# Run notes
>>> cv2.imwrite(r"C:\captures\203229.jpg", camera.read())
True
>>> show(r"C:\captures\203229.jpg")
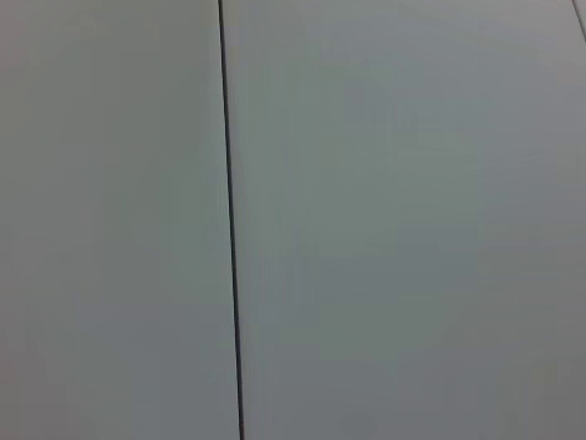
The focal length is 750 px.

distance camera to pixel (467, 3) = 30.9 inches
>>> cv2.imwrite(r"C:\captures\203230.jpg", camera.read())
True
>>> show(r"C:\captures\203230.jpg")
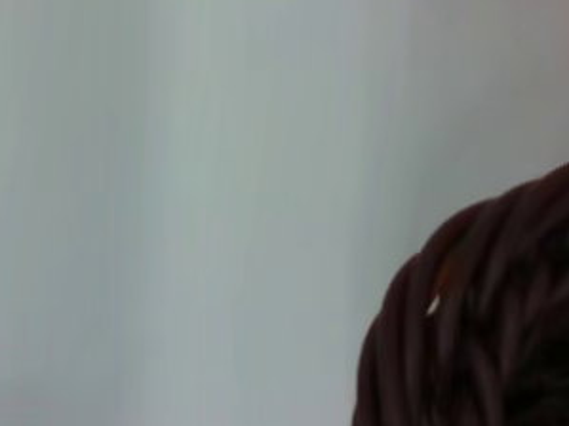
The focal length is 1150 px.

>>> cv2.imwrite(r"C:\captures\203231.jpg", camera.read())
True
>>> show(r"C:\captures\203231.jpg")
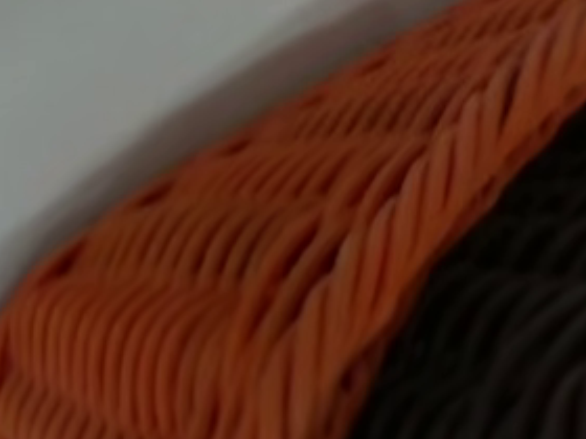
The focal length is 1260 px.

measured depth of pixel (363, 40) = 11.9 inches
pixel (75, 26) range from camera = 9.0 inches
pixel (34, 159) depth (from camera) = 8.9 inches
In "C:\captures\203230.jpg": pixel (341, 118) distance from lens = 10.4 inches
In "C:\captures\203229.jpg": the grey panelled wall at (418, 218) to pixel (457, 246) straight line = 1.6 inches
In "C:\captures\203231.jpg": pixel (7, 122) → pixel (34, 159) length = 0.4 inches
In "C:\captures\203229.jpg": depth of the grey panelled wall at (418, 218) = 25.6 inches
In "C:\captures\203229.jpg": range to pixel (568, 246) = 26.7 inches
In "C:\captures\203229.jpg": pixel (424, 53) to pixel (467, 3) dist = 3.8 inches
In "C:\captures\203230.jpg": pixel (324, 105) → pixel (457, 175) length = 1.3 inches
